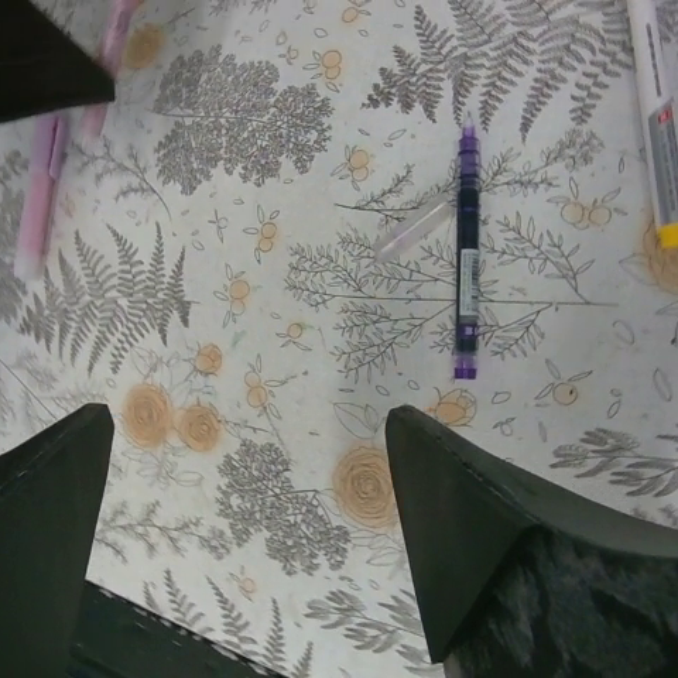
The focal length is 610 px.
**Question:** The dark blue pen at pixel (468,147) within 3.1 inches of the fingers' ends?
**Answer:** No.

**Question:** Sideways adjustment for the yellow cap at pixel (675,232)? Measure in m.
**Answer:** 0.163 meters to the right.

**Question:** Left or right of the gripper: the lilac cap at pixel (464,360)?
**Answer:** Right.

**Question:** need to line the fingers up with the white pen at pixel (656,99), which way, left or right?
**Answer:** Right.

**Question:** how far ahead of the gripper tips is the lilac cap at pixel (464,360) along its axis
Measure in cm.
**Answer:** 8.7 centimeters.

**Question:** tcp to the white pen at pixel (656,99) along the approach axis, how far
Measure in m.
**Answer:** 0.144 meters.

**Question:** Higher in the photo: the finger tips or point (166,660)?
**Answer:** The finger tips.

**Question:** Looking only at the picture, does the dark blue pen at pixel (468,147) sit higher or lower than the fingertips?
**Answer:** Higher.

